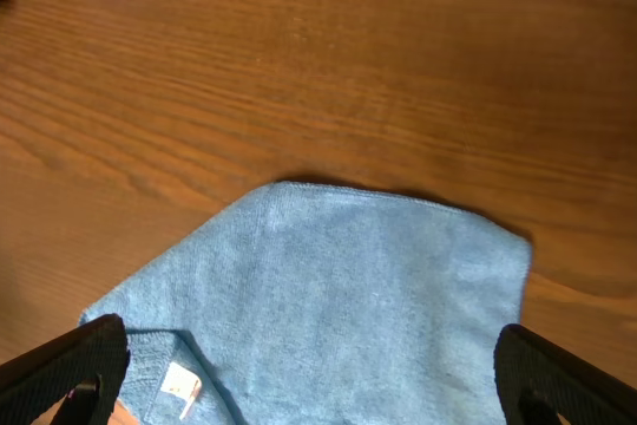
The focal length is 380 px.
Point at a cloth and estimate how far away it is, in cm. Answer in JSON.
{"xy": [332, 301], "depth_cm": 25.8}
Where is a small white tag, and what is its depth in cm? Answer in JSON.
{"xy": [183, 384], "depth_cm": 26.1}
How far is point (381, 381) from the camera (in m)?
0.25
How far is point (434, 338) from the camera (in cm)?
24.4
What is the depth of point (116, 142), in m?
0.30
